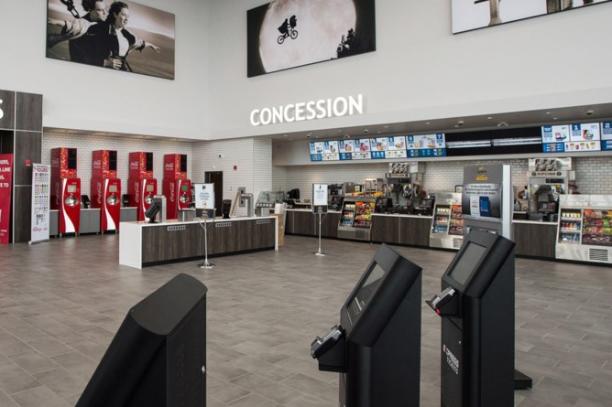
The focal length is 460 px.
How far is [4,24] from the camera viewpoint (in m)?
10.5

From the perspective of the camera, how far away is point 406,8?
34.3 feet

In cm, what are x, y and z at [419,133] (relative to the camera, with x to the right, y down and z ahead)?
(280, -178, 1160)

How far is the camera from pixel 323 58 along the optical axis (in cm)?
1198

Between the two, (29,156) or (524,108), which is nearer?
(524,108)

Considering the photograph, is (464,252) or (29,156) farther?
(29,156)

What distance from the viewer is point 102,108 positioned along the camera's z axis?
1249 cm

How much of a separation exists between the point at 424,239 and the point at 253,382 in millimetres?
8080

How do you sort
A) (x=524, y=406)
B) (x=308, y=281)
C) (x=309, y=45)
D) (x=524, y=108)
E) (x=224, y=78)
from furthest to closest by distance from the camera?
(x=224, y=78), (x=309, y=45), (x=524, y=108), (x=308, y=281), (x=524, y=406)

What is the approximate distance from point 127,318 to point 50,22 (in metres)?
13.4

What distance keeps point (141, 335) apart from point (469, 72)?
10.0m

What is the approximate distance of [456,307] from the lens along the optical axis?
2.41m

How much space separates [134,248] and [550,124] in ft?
28.2

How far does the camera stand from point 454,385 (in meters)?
2.60

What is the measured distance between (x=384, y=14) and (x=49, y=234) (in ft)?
33.2

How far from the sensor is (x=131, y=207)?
44.9ft

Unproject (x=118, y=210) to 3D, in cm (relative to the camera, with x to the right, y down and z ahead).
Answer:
(-542, 20, 1298)

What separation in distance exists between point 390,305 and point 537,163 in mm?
9755

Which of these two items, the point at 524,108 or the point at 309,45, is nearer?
the point at 524,108

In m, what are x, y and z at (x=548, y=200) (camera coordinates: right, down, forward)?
(4.81, -0.08, 9.57)

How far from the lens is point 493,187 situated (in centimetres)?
343

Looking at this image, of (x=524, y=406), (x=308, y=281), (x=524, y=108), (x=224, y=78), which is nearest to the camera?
(x=524, y=406)

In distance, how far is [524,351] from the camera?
4.26 m
